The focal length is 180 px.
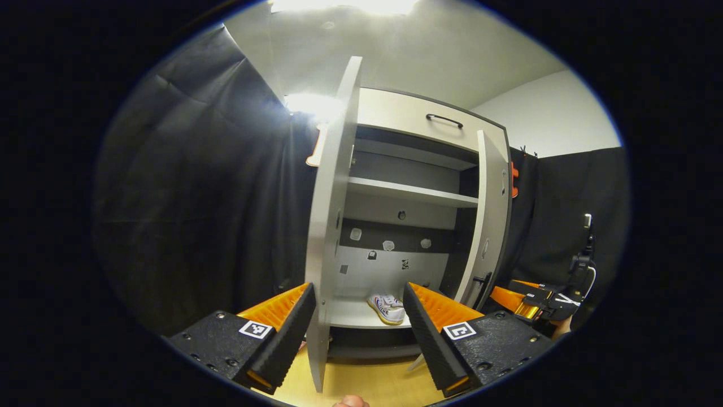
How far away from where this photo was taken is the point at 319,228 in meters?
0.146

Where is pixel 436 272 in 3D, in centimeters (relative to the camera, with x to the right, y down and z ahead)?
(35.9, 35.2, 75.7)

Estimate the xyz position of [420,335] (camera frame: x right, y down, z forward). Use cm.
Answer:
(3.7, 9.0, 8.1)

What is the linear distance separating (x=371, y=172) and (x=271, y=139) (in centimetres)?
64.8

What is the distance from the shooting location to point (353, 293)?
0.696 metres

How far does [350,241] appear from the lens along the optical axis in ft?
2.341

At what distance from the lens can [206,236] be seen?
47.7cm

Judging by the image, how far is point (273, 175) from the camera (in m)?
1.006

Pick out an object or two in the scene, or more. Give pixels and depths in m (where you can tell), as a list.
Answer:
- pale shoe [388,308]: 0.495 m
- shoe cabinet [418,186]
- bottom shelf [347,314]: 0.512 m

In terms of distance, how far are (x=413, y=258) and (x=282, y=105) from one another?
1205 millimetres

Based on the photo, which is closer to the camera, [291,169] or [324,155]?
[324,155]

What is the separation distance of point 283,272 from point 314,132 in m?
1.061

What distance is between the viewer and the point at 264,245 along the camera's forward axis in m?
0.960

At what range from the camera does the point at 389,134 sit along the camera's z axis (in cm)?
46.4

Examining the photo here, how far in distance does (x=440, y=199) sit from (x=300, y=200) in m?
0.830

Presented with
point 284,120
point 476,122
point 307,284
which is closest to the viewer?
point 307,284

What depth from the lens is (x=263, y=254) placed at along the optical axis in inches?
37.19

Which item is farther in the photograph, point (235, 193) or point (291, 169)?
point (291, 169)
